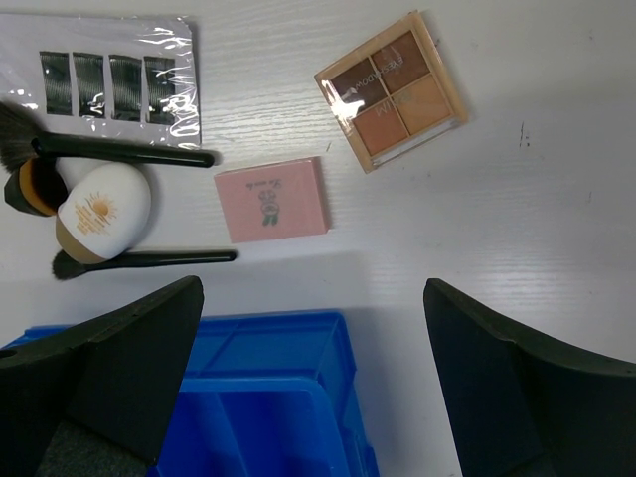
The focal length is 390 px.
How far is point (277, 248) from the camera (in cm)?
29.0
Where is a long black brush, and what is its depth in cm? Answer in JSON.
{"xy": [67, 268], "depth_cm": 33.6}
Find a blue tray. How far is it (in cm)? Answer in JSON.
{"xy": [268, 407], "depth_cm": 33.6}
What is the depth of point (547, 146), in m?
0.225
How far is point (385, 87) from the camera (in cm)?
22.9
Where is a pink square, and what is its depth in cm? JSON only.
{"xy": [274, 201], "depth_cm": 26.8}
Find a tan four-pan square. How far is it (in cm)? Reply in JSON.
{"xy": [392, 94], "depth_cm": 22.9}
